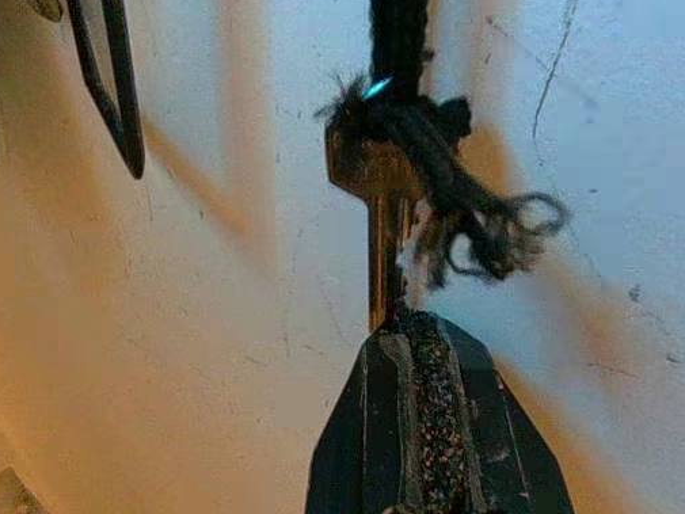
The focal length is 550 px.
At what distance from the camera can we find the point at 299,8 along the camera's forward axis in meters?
0.099

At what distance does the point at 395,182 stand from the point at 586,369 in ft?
0.151

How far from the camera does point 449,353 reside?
3.44 inches

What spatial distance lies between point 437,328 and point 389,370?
0.014 m

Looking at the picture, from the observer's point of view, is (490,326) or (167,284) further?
(167,284)

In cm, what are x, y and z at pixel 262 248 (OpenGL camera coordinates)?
(-2.1, 0.2, -14.4)

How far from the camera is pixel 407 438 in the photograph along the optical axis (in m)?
0.072

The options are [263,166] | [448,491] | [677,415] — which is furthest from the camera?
[263,166]

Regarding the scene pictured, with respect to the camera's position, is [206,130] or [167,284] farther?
[167,284]

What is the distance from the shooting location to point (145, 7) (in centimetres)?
13.0

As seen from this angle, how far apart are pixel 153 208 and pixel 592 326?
130mm

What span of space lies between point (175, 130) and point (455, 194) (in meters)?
0.085

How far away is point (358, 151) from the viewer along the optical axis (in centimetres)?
9.1

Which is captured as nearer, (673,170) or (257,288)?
(673,170)

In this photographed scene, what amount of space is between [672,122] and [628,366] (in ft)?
0.131

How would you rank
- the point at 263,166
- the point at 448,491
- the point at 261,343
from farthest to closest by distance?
the point at 261,343
the point at 263,166
the point at 448,491

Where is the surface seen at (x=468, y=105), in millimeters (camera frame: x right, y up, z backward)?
(20, 23, -85)

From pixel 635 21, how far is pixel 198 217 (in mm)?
119

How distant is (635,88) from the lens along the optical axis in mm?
72

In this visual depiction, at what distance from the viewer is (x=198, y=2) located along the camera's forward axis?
0.120 m

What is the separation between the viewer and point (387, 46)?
85 mm

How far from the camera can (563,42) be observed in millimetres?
76

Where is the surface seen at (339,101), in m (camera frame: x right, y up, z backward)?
(0.000, 0.027, -0.097)
